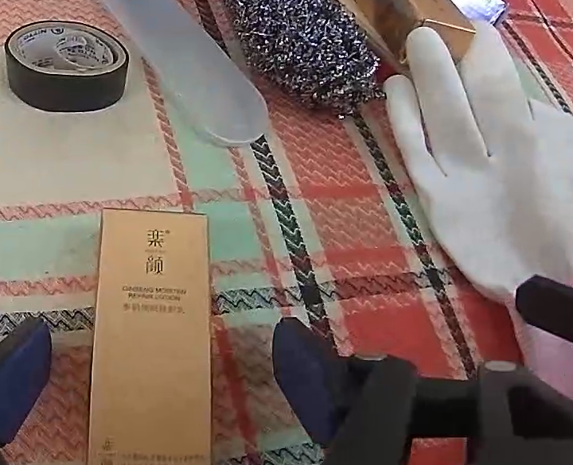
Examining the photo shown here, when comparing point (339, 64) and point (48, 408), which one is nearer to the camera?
point (48, 408)

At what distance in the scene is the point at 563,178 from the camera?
8.68 inches

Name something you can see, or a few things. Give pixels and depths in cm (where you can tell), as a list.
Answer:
- steel scourer [298, 34]: 21.9 cm
- clear plastic case [171, 38]
- glove [489, 141]: 22.6 cm
- tan lotion box [153, 348]: 13.3 cm
- black tape roll [68, 66]: 19.1 cm

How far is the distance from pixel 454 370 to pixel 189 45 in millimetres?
163

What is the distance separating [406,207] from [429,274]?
30 millimetres

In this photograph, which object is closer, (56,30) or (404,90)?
(56,30)

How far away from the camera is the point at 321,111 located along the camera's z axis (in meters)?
0.241

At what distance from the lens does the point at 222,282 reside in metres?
0.183

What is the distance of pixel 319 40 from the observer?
0.219 metres

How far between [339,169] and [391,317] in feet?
0.202

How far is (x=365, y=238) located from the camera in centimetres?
21.2

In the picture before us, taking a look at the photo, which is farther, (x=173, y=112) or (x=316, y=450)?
(x=173, y=112)

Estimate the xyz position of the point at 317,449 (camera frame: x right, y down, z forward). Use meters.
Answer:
(0.011, 0.062, 0.163)

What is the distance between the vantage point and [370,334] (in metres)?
0.191

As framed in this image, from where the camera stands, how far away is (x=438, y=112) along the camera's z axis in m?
0.222

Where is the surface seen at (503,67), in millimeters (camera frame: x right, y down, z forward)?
(92, -65, 228)

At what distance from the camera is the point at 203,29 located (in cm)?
24.1

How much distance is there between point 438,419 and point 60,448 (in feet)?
0.320
